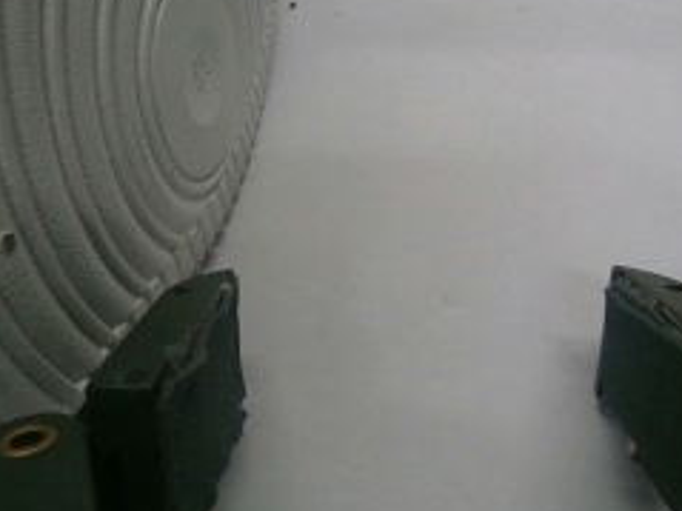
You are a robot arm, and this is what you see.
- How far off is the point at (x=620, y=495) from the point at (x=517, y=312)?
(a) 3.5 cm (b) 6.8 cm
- (a)
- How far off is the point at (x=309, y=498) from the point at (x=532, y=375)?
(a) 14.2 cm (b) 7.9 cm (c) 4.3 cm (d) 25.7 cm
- (c)
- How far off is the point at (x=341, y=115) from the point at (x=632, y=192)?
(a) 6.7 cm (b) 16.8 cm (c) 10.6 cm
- (a)
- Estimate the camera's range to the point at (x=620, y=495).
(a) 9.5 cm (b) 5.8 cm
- (a)
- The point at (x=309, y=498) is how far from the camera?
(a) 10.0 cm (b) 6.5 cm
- (a)
